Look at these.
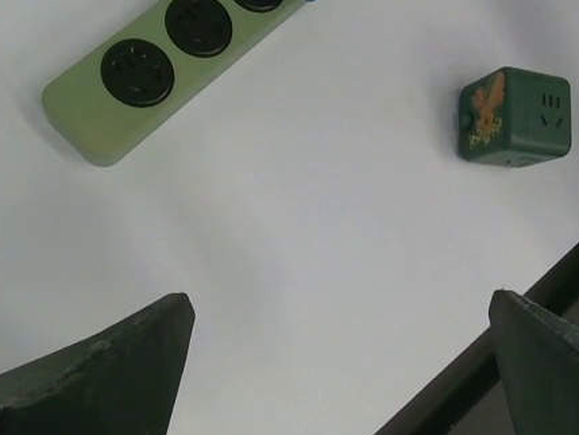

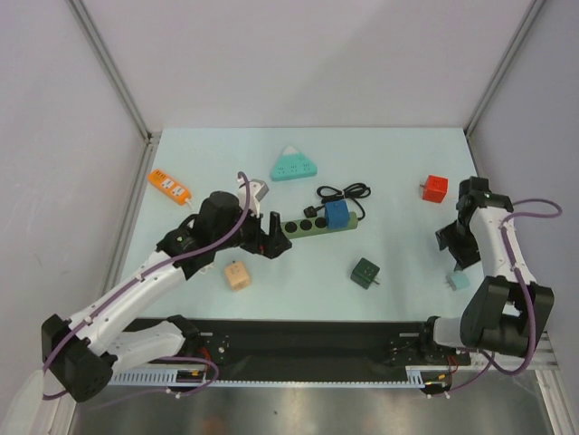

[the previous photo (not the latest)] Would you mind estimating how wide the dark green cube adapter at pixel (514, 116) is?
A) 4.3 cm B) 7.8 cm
B)
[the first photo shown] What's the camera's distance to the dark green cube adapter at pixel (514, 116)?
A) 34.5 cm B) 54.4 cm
A)
